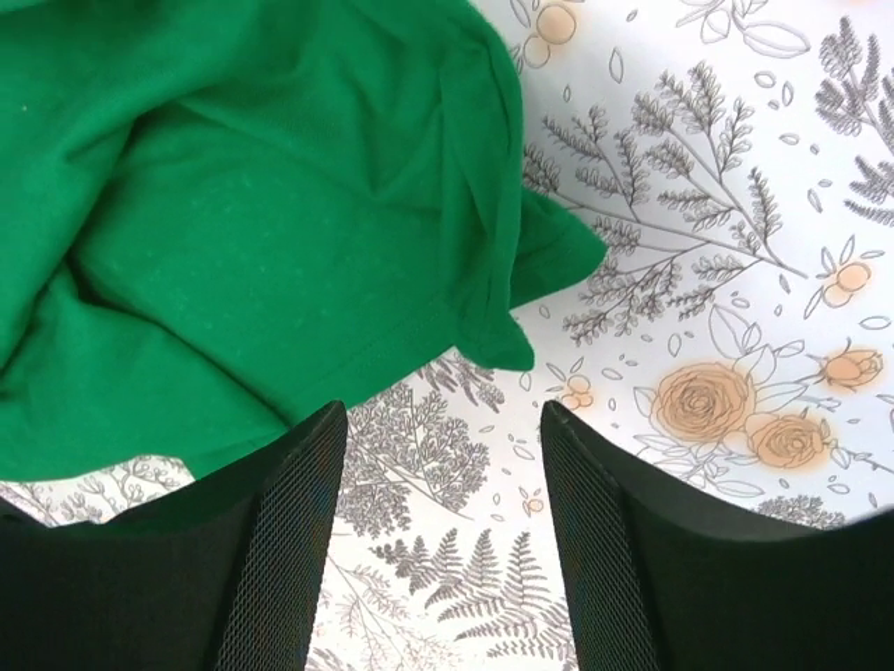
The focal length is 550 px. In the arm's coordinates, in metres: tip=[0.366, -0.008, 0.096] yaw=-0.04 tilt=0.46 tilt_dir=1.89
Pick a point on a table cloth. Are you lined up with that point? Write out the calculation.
Table cloth: pixel (715, 133)
Where the gripper would land: (475, 314)
Gap right in the picture ≈ 0.078 m
Gap up in the picture ≈ 0.066 m
Picture right, in the arm's axes = (cos(yaw), sin(yaw)) = (cos(-0.04), sin(-0.04)) = (0.999, -0.040)
Picture up, in the arm's axes = (-sin(yaw), cos(yaw)) = (0.040, 0.999)
Move = gap right × picture right + gap up × picture up = 0.078 × (0.999, -0.040) + 0.066 × (0.040, 0.999) = (0.081, 0.063) m
New position = tip + move = (0.366, -0.008) + (0.081, 0.063) = (0.447, 0.055) m
Distance to move = √(0.081² + 0.063²) = 0.103 m
Lined up (within 0.02 m)? 0.103 ≥ 0.02, so no
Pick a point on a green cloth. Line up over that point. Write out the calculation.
Green cloth: pixel (268, 206)
Where the gripper would land: (475, 314)
Gap right in the picture ≈ -0.087 m
Gap up in the picture ≈ 0.036 m
Picture right, in the arm's axes = (cos(yaw), sin(yaw)) = (cos(-0.04), sin(-0.04)) = (0.999, -0.040)
Picture up, in the arm's axes = (-sin(yaw), cos(yaw)) = (0.040, 0.999)
Move = gap right × picture right + gap up × picture up = -0.087 × (0.999, -0.040) + 0.036 × (0.040, 0.999) = (-0.085, 0.039) m
New position = tip + move = (0.366, -0.008) + (-0.085, 0.039) = (0.281, 0.031) m
Distance to move = √((-0.085)² + 0.039²) = 0.094 m
Lined up to begin with (within 0.02 m)? 0.094 ≥ 0.02, so no
